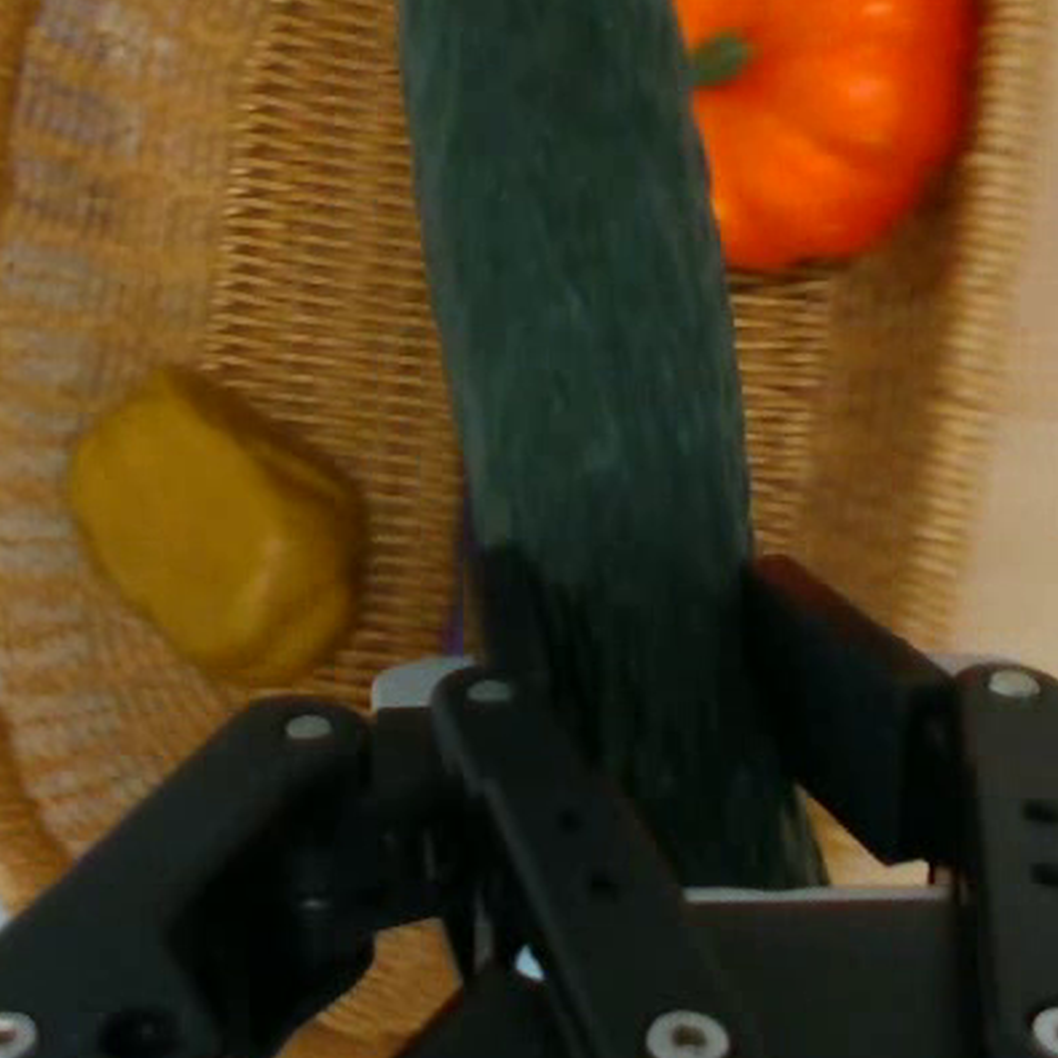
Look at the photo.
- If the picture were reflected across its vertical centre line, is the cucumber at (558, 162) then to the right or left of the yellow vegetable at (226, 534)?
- left
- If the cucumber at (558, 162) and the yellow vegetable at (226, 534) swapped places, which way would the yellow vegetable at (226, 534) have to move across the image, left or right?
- right
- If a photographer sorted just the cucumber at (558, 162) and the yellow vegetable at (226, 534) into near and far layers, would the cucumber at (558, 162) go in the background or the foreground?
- the foreground
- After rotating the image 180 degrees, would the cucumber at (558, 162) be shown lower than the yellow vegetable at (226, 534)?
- yes
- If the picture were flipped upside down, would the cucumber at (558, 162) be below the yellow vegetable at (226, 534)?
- yes
